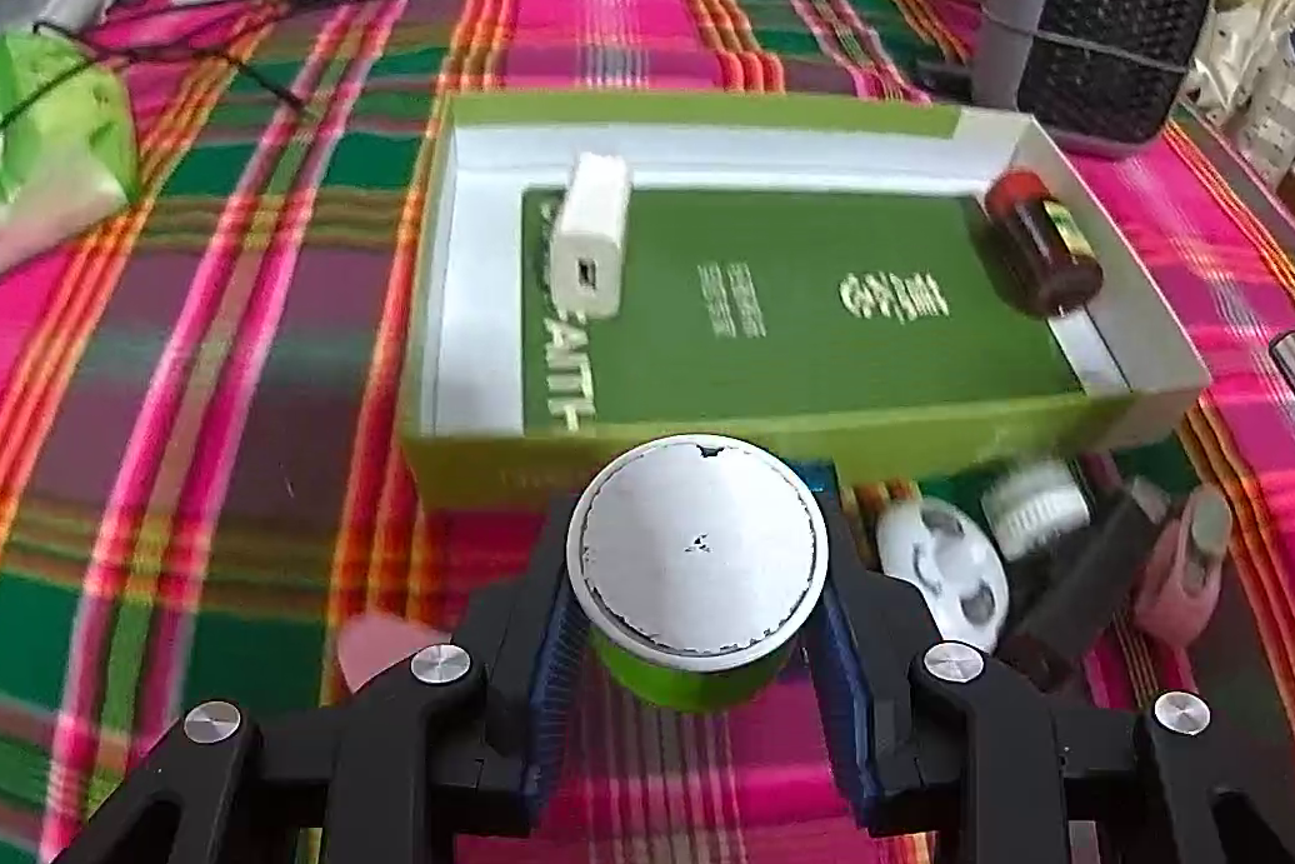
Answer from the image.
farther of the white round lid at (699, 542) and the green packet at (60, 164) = green packet
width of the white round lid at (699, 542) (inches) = 1.3
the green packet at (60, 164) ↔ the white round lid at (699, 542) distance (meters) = 0.274
